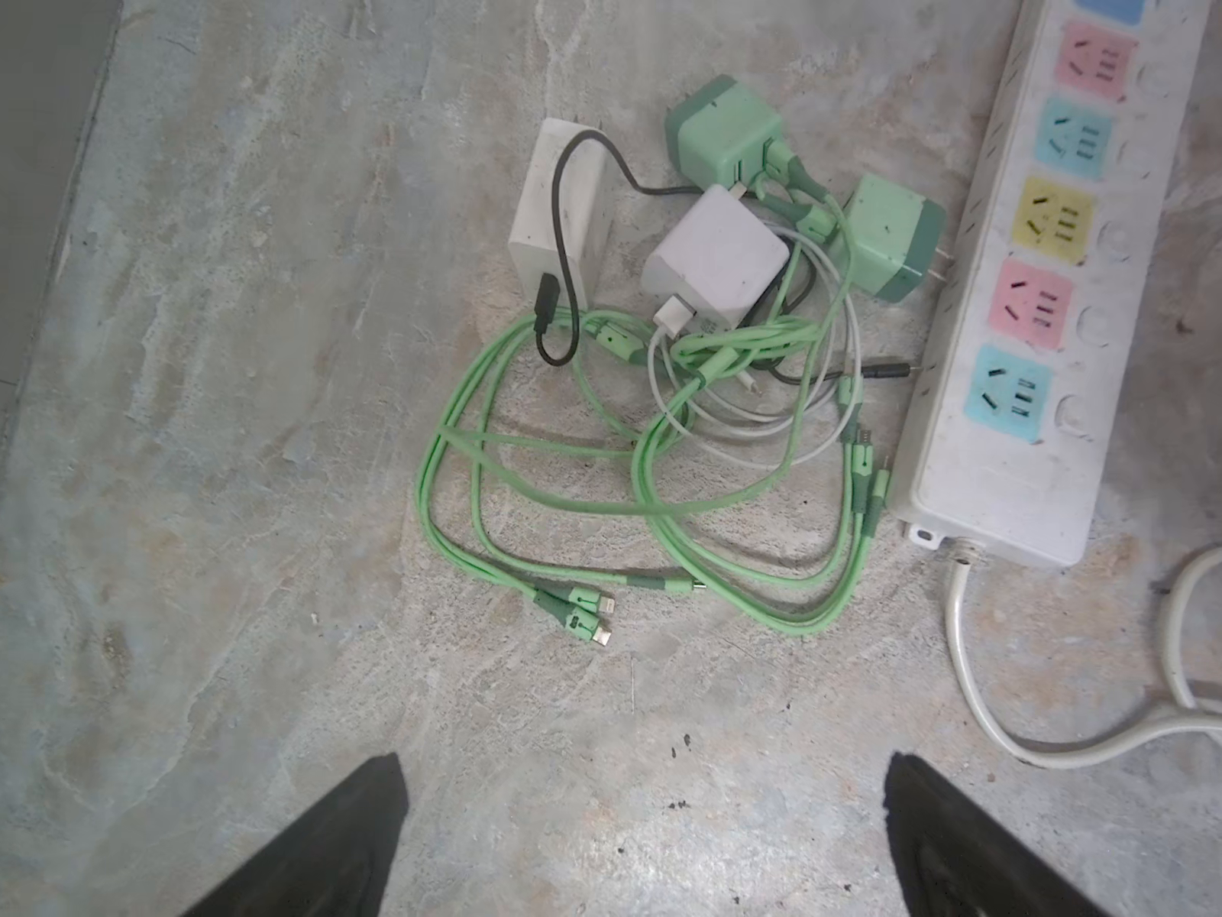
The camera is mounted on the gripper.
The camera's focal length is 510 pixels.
(1) If this photo were rotated 90 degrees clockwise, would the white charger be above or below the long strip?
Solution: above
(2) Seen from the reverse side of a transparent slide of this photo, which side of the white charger is the long strip on: left or right?
Solution: left
